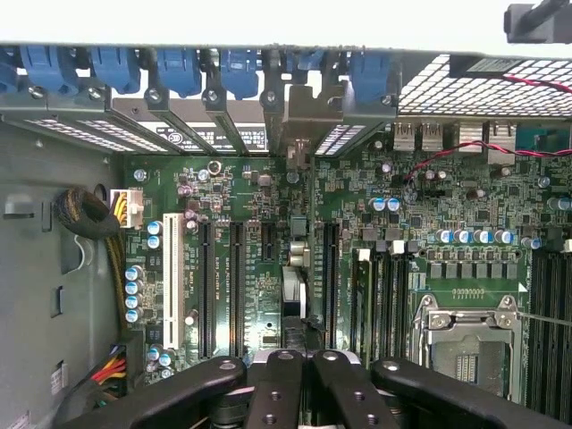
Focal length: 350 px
Query: Need the closer of the spot at pixel (374, 347) and the spot at pixel (43, 333) to the camera. Return JSON.
Result: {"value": "spot at pixel (43, 333)"}
Query: Is it the case that the spot at pixel (178, 142) is closer to the camera than the motherboard at (447, 197)? Return JSON.
Result: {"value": true}
Query: Who is nearer to the camera, the spot at pixel (533, 29) or the spot at pixel (130, 183)? Return JSON.
Result: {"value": "spot at pixel (533, 29)"}
Query: Check: the spot at pixel (379, 278) nearer than 470 mm to camera? Return JSON.
Result: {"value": true}
Query: depth from camera for the spot at pixel (108, 116)
(in mm) Return JSON.
Result: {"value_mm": 130}
